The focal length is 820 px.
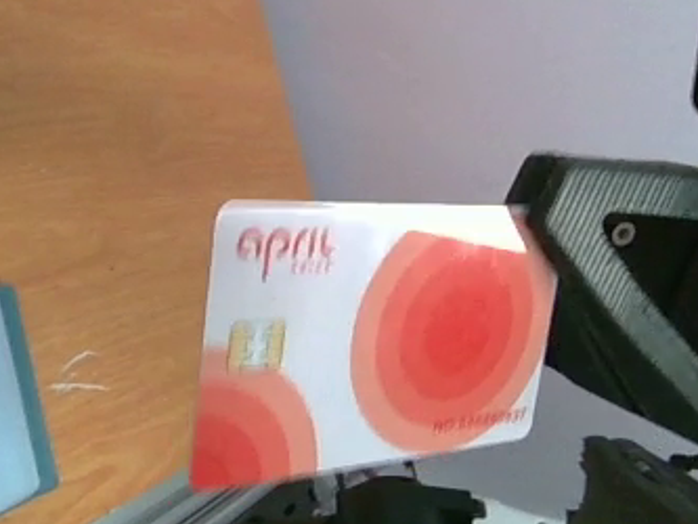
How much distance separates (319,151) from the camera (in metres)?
0.804

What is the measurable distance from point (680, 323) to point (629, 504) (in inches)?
4.87

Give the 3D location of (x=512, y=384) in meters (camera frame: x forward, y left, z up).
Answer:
(0.176, -0.033, -0.025)

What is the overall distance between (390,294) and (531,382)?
45mm

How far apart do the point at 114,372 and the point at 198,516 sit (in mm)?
116

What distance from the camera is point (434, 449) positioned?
0.550 ft

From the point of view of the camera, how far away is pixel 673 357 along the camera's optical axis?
0.187 meters

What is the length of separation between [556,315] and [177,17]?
0.502 meters

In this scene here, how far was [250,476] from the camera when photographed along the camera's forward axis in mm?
143

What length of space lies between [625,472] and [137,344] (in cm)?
42.8

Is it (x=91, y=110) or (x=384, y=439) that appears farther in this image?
(x=91, y=110)

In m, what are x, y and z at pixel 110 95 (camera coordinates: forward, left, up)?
(0.516, 0.156, 0.109)

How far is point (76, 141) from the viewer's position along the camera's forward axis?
0.478 meters

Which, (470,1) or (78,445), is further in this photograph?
(470,1)

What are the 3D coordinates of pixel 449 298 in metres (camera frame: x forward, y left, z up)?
(0.160, -0.018, -0.007)

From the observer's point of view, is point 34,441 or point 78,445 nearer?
point 34,441

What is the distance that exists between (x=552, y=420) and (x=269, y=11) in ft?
1.541

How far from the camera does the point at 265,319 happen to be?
13.8cm

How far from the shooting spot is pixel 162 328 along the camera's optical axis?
1.700 feet

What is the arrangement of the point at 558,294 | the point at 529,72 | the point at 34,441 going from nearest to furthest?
the point at 558,294, the point at 34,441, the point at 529,72

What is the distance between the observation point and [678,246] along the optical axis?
212mm

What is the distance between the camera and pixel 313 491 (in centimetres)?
61.9

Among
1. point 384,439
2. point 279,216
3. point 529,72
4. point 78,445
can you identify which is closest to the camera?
point 279,216
